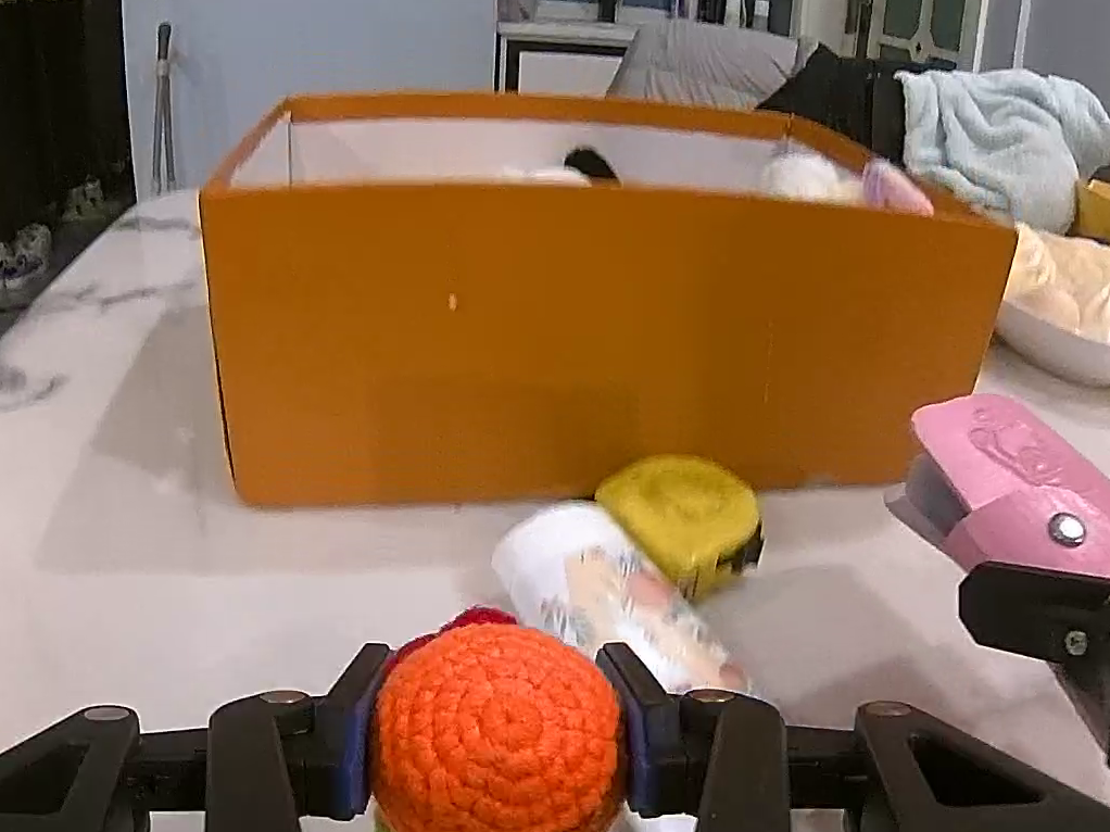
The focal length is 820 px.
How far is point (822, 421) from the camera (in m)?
0.29
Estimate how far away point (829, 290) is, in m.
0.26
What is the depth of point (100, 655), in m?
0.23
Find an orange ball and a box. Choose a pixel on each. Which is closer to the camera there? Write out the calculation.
Orange ball: pixel (499, 726), depth: about 10.2 cm
Box: pixel (432, 328), depth: about 25.4 cm
Compare the depths: 10.2 < 25.4
Closer to the camera: orange ball
